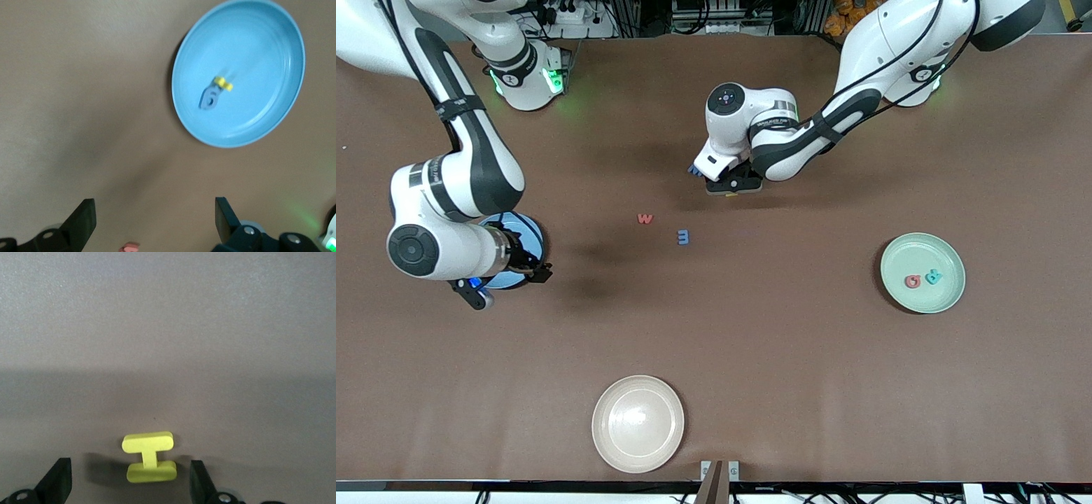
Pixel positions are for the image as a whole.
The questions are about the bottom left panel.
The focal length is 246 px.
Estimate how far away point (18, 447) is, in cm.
16.3
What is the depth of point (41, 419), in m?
0.159
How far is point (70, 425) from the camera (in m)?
0.158
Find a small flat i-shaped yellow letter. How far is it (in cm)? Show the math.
Location: (148, 457)
Edge pixels: (146, 433), (151, 481)
Size in the image = √((151 - 146)² + (481 - 433)²) = 48 px
Actual size ≈ 3.1 cm
Distance = focal length · actual size / size in the image = 246 · 3.1 / 48 = 15.9 cm
